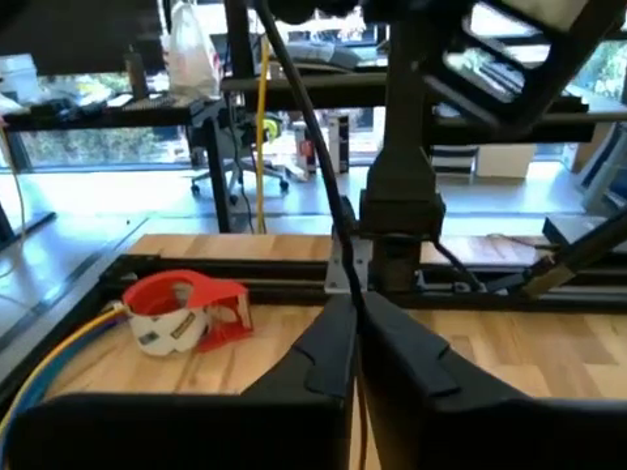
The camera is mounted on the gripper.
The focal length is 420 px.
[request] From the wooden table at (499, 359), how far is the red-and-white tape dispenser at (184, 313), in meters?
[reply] 0.318 m
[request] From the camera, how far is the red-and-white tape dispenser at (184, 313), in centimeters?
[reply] 42.8 cm
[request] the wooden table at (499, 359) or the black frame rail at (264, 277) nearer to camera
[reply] the wooden table
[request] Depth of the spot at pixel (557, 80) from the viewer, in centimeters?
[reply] 8.8 cm
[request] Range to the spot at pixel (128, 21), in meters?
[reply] 2.902 m
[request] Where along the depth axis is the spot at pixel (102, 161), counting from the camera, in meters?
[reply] 3.472 m
